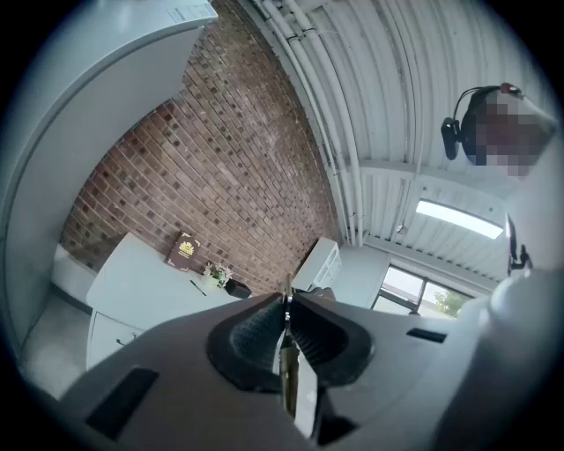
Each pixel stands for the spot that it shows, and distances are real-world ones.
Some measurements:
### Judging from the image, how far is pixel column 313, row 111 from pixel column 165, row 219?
166.3 cm

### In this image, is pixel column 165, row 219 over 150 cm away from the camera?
no

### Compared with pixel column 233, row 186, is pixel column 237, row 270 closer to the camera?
no

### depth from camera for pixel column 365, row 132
125.4 cm

